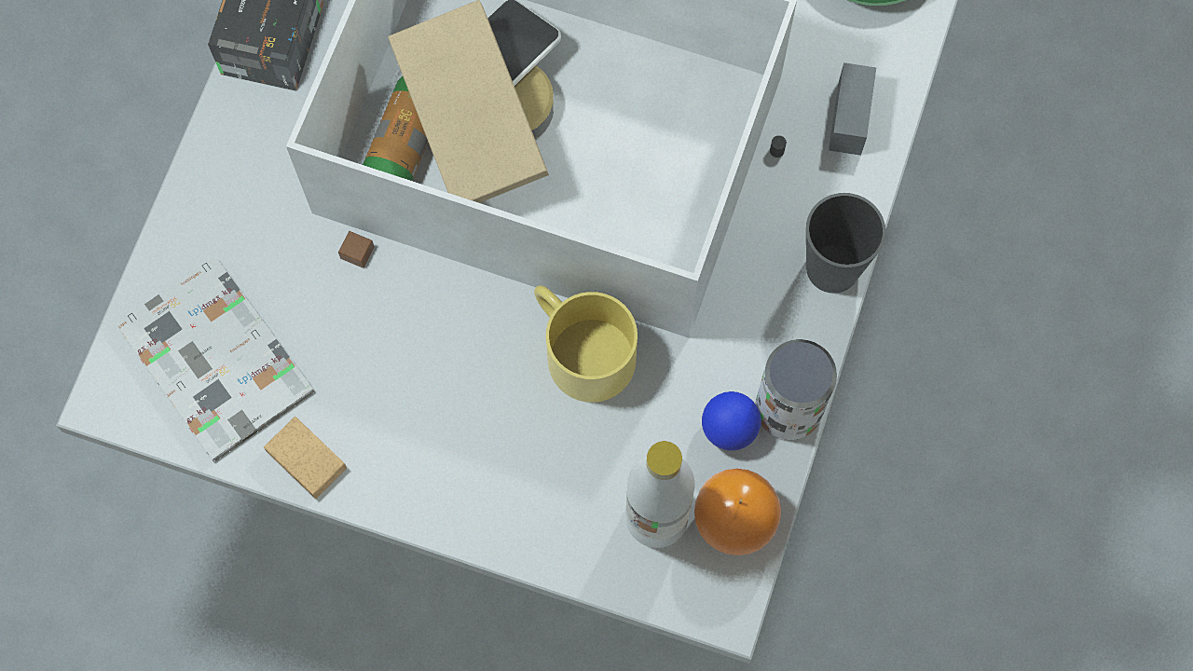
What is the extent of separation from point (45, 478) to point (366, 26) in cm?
106.0

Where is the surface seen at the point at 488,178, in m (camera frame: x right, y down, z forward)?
(-0.104, -0.151, 1.855)

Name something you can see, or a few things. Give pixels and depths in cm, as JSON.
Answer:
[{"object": "book", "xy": [214, 359], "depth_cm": 187.7}, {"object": "mug", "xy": [589, 344], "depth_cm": 189.0}]

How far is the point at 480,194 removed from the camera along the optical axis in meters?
1.855

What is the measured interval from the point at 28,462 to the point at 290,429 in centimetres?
95.4

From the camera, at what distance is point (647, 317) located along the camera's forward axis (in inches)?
74.00

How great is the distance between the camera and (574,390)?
6.069 feet

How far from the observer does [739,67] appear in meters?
1.982

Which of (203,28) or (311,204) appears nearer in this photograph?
(311,204)

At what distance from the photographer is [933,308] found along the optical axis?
107.34 inches

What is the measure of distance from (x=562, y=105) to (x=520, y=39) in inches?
3.24

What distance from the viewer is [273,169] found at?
6.402 feet

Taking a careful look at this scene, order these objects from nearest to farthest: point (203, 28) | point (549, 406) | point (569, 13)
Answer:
1. point (549, 406)
2. point (569, 13)
3. point (203, 28)

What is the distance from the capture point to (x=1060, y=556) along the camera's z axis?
8.587 feet

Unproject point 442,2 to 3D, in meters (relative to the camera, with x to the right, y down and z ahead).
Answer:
(-0.161, -0.347, 2.005)

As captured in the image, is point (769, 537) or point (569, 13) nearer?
point (769, 537)

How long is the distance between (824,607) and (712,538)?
2.817 ft

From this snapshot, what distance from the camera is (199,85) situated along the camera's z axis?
2834 millimetres
